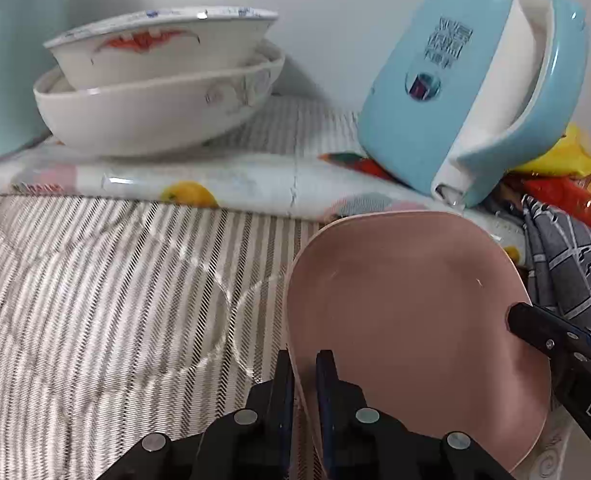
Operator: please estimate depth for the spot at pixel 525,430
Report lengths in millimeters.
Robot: It's roughly 97 millimeters from the lens.
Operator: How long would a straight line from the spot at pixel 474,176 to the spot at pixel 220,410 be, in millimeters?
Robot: ~226 millimeters
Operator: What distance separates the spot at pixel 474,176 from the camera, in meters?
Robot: Close to 0.192 meters.
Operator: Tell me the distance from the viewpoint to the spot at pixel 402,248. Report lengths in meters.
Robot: Its depth is about 0.160 meters.
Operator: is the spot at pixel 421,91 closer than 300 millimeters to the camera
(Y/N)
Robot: Y.
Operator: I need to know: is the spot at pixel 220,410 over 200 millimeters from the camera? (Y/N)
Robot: N.
